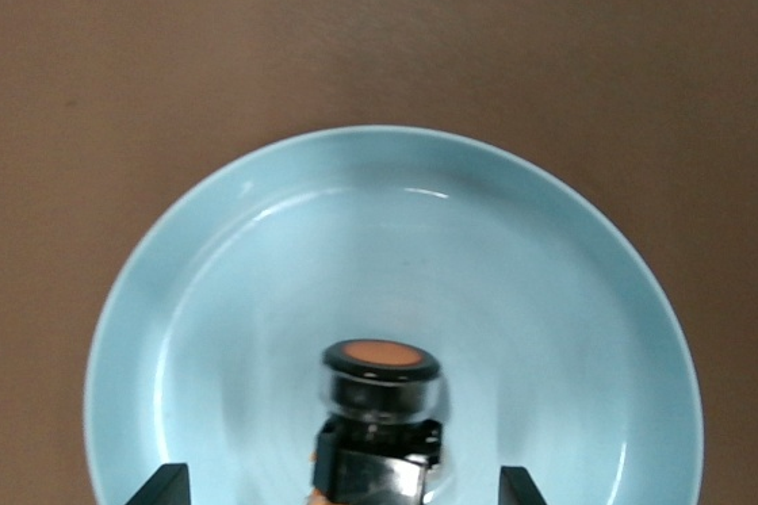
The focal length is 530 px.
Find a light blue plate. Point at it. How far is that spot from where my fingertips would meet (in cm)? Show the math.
Where the fingertips would meet: pixel (344, 495), depth ≈ 16.4 cm
Light blue plate: pixel (432, 240), depth ≈ 16.3 cm
Forward = object depth − fingertip depth = 16.3 − 16.4 = -0.1 cm
Right of the fingertips ≈ 2.7 cm
Down from the fingertips ≈ -8.0 cm
Straight-line distance = √(forward² + right² + down²) = √((-0.1)² + 2.7² + (-8.0)²) = 8.4 cm
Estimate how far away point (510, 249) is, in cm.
16.0
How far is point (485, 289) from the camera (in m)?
0.163
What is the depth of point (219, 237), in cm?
16.6
